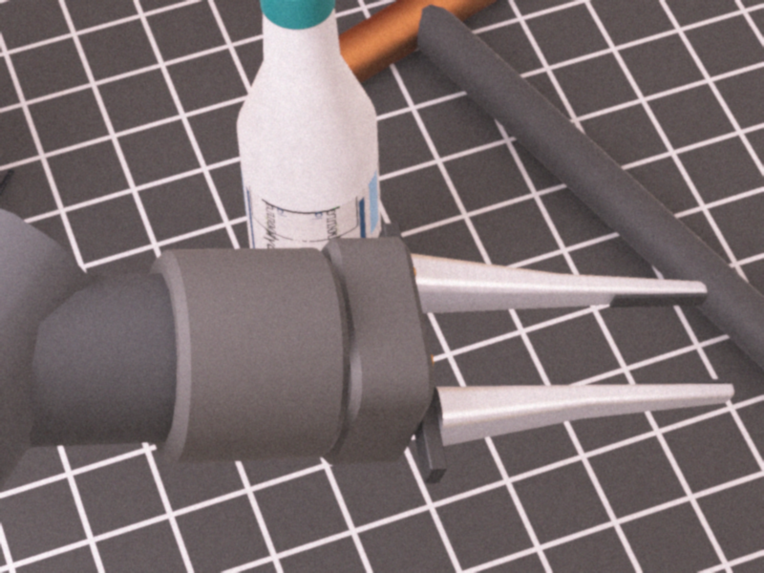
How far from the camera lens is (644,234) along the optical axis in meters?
1.094

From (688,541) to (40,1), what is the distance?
45.9cm

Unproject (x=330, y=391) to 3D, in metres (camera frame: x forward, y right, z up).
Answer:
(0.743, -0.017, -0.034)

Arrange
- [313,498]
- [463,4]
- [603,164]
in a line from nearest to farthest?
[313,498] → [603,164] → [463,4]

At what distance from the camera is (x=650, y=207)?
109.8 cm

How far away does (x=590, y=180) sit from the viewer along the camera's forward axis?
111.2 centimetres

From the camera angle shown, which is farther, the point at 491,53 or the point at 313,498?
the point at 491,53

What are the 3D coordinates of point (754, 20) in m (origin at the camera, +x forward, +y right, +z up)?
(1.201, 0.195, 0.139)

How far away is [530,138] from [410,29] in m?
0.092

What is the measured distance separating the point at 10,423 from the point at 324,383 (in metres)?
0.101

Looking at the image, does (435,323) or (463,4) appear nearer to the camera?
(435,323)

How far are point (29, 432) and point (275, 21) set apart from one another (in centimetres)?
25.0

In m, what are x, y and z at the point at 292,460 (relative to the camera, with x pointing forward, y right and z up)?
(1.049, -0.041, -0.080)

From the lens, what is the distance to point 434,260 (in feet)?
2.610

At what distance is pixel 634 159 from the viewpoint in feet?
3.766

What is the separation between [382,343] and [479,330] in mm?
343

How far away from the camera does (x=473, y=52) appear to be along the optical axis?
3.799 feet

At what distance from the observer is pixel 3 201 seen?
114.1 centimetres

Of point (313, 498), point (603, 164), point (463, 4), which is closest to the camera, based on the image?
point (313, 498)

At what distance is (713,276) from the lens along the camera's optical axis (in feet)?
3.521

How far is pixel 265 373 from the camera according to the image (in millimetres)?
735

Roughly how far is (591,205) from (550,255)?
1.24 inches
